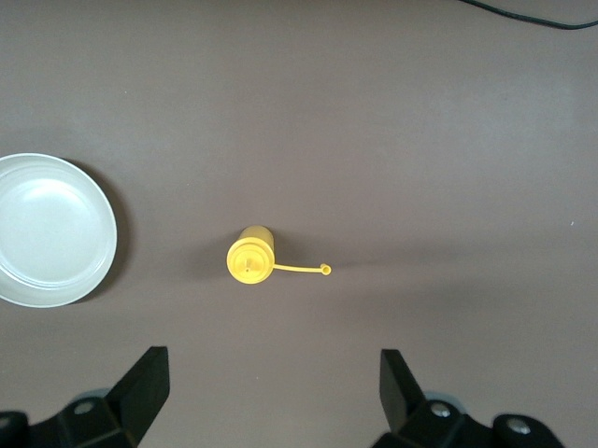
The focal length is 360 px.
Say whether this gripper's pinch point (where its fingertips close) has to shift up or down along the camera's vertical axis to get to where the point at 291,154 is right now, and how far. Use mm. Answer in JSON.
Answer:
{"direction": "up", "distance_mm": 155}

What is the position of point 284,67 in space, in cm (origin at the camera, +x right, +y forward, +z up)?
(-2.2, 47.2, 20.7)

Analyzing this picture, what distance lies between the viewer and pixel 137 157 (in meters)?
0.47

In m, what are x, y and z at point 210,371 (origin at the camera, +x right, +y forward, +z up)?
(-0.130, 0.517, -0.209)

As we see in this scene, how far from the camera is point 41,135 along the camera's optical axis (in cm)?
46.5

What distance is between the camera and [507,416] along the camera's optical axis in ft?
0.33

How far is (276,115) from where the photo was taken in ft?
1.57

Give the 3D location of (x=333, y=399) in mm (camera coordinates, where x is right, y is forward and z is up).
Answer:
(47, 533, -257)

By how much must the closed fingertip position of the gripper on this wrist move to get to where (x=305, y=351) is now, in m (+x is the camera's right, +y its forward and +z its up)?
(0.016, 0.357, -0.122)

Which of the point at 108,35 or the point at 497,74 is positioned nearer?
the point at 108,35

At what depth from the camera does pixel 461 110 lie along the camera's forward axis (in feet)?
1.61

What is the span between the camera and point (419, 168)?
0.50m

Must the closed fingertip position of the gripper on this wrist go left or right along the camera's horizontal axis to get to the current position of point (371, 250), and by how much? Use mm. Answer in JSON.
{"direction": "right", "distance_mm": 109}

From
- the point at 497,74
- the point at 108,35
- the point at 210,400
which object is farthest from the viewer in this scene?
the point at 210,400

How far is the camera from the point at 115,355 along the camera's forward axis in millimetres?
506

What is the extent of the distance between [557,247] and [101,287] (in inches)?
25.69

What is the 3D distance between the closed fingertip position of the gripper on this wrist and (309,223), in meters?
0.34

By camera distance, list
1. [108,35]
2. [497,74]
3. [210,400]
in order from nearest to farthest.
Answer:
1. [108,35]
2. [497,74]
3. [210,400]

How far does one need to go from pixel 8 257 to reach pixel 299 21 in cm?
49.3

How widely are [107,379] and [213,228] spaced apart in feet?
0.88

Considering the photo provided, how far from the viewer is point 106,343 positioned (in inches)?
19.83

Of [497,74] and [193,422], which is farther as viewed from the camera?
[193,422]

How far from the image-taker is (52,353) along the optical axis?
1.644 feet

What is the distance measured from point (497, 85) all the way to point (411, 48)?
0.13 meters

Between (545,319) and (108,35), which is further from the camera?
(545,319)

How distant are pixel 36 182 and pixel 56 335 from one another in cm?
21.2

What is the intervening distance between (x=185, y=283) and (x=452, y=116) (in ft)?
1.42
